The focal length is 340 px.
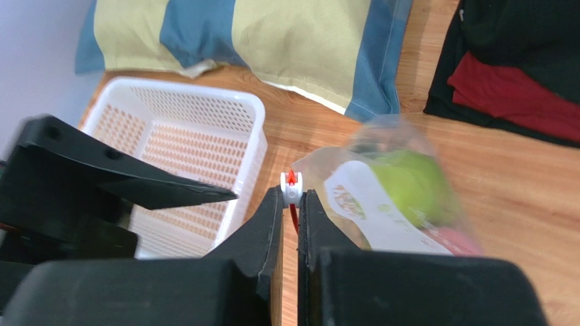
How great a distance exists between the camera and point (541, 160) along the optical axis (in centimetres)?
41.2

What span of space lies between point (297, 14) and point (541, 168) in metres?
0.365

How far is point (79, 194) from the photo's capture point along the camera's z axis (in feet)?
0.679

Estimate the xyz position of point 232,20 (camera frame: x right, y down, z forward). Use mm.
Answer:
(-84, -209, 485)

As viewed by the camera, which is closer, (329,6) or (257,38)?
(329,6)

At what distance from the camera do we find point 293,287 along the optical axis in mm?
477

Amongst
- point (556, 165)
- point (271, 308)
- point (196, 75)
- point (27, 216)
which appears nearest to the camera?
point (271, 308)

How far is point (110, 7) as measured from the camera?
0.611 m

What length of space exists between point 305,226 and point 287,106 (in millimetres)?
489

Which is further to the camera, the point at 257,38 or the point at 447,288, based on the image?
the point at 257,38

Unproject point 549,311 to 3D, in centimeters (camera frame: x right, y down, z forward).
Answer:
(28.6, 16.3, 36.9)

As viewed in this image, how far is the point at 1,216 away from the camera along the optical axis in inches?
6.59

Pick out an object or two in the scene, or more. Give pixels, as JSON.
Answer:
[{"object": "white label", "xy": [359, 209]}]

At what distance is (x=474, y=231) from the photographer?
1.368 ft

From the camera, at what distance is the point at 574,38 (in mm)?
373

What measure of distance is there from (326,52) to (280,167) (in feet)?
0.638

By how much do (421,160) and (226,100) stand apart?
11.40 inches

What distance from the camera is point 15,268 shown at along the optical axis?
15.7 centimetres
